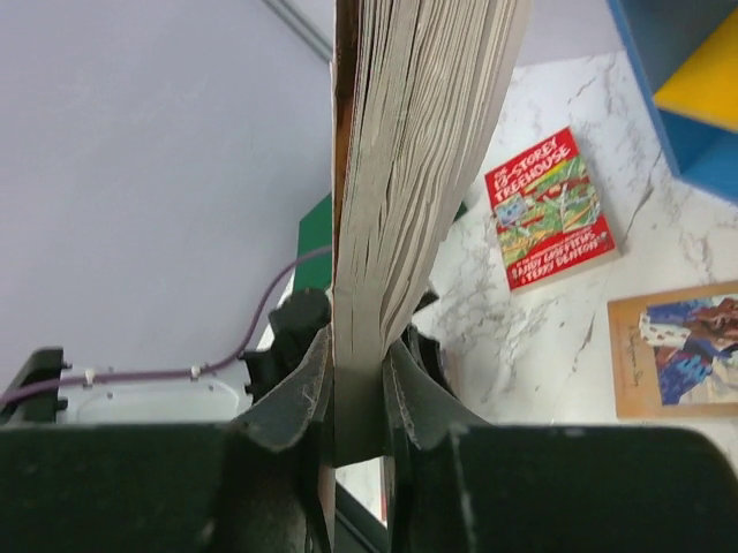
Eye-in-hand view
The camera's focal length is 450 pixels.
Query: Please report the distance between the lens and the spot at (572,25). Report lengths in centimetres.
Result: 60.6 cm
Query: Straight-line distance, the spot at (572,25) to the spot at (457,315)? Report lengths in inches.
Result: 16.7 in
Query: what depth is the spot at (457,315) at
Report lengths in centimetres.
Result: 62.0 cm
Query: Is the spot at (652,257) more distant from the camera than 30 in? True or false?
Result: False
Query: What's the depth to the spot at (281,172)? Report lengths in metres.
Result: 0.928 m
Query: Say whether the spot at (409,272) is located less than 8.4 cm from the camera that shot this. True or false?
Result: False
